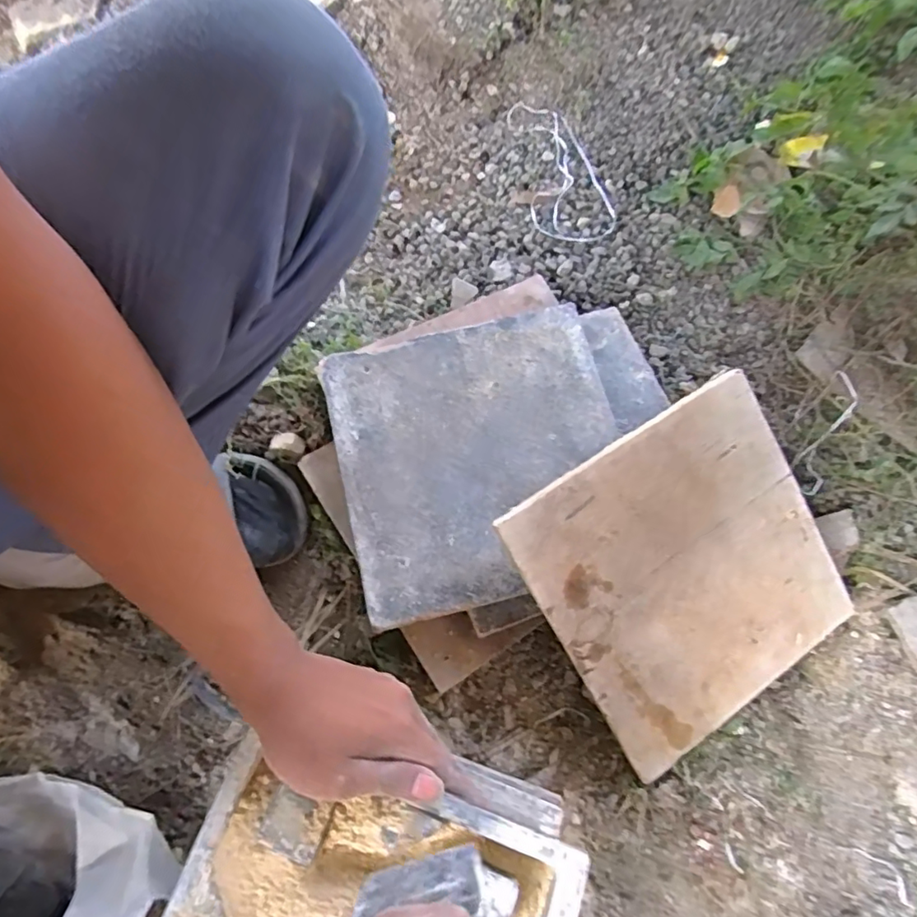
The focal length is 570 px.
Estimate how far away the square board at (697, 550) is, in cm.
45.9
